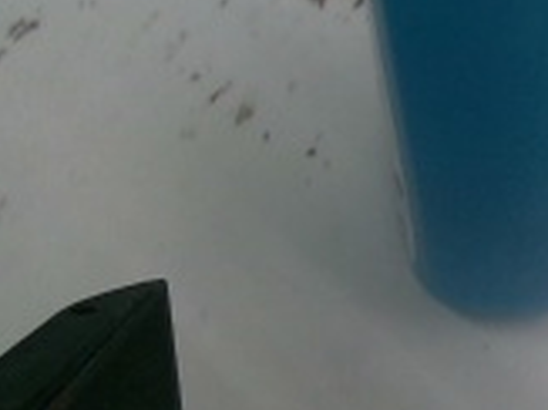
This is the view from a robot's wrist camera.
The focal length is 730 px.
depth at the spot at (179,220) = 8 inches
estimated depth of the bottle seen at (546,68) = 3 inches
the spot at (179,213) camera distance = 8 inches
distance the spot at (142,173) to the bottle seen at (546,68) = 5 inches
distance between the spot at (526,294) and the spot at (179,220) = 4 inches
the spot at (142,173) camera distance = 8 inches
